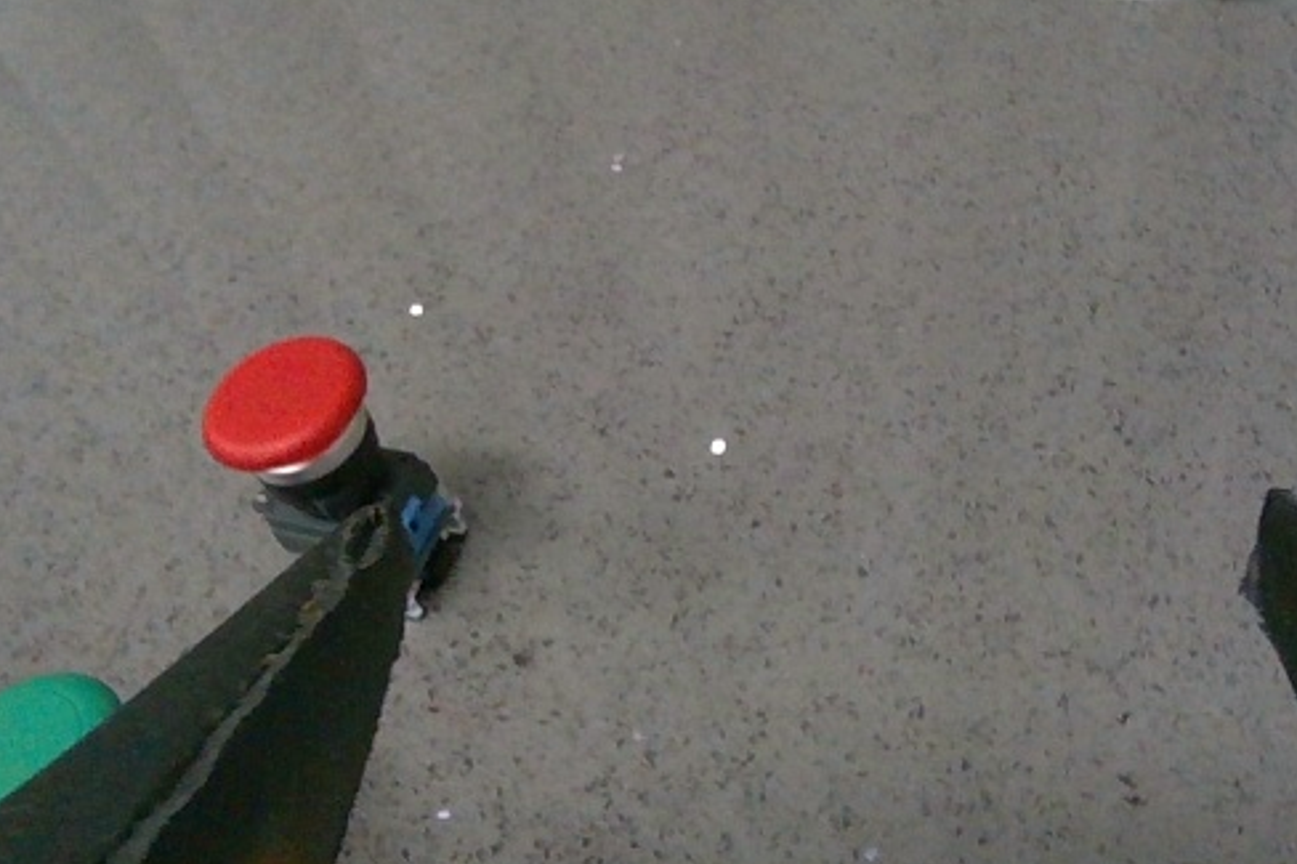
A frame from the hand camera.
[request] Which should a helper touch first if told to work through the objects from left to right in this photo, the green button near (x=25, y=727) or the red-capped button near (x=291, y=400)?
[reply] the green button
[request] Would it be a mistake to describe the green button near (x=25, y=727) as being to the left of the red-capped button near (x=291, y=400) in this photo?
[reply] no
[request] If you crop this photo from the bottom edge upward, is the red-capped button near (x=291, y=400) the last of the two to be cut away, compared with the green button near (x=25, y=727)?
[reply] yes
